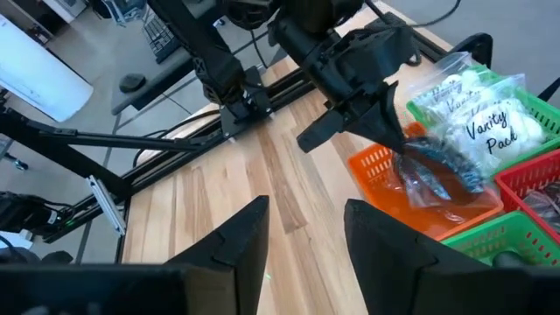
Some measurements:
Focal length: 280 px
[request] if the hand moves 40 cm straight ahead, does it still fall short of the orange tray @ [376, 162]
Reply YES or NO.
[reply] NO
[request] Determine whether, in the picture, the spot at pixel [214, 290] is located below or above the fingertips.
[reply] Below
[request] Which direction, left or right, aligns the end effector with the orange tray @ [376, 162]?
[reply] Right
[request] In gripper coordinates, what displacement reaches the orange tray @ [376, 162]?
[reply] Right by 13.0 cm / down by 9.5 cm / forward by 28.9 cm
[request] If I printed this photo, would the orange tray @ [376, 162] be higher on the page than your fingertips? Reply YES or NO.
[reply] YES
